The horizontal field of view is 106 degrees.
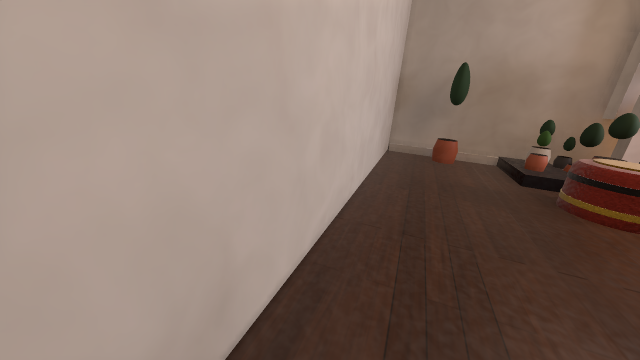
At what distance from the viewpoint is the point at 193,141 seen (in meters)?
0.493

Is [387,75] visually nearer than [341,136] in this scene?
No

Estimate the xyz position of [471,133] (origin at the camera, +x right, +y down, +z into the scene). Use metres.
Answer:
(2.306, -0.708, 3.722)

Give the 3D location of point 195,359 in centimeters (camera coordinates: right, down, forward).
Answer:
(-31.6, 45.6, 62.1)

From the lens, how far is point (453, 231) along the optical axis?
162.0 cm

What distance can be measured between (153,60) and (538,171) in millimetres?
3749

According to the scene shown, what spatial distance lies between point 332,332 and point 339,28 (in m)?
1.254

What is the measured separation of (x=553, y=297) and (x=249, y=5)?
5.336ft

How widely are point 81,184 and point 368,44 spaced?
174.7 centimetres

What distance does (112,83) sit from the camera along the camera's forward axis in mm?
348

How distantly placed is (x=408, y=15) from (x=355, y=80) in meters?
2.793

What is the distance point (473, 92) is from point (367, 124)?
2.442 metres

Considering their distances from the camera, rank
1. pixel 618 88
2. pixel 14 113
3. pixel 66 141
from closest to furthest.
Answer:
1. pixel 14 113
2. pixel 66 141
3. pixel 618 88

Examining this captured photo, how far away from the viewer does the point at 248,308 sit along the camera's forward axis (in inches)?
32.31

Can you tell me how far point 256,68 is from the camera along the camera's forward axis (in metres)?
0.631

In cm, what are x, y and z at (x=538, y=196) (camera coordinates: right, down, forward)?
(217.5, 16.4, 243.4)

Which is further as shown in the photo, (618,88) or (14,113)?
(618,88)

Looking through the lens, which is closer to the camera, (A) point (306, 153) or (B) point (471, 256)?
(A) point (306, 153)

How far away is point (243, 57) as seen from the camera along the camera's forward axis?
1.904ft

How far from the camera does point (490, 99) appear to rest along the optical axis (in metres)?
3.521

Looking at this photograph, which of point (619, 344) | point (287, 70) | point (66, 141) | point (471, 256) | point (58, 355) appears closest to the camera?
point (66, 141)

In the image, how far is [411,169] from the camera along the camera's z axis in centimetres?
306.7

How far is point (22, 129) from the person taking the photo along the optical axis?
276 millimetres
